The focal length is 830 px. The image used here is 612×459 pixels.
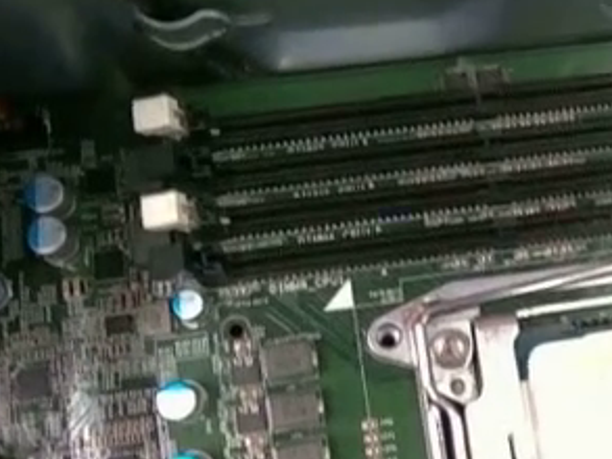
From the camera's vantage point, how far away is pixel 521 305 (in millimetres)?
174

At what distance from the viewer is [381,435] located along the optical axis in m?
0.173

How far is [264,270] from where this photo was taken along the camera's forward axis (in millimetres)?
182

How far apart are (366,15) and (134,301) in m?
0.078

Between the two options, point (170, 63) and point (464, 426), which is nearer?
point (464, 426)

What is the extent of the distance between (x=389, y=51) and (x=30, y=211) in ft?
0.283

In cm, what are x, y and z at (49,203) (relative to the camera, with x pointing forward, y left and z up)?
(18.2, 5.2, 0.5)

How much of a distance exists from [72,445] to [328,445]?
0.053 m

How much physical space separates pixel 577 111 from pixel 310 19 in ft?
0.207

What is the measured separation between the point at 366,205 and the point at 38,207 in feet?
0.222

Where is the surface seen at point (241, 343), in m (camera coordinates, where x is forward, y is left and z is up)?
(0.180, 0.014, -0.024)

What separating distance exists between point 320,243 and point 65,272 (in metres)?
0.055

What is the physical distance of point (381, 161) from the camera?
7.32 inches

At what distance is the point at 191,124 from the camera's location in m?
0.179

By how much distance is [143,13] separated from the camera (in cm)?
17.0

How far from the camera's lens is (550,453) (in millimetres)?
163

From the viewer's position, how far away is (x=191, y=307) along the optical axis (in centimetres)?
17.5

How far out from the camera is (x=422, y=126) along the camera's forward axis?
0.189m

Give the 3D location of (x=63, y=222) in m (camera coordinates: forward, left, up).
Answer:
(0.184, 0.050, 0.001)

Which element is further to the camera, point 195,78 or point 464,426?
point 195,78
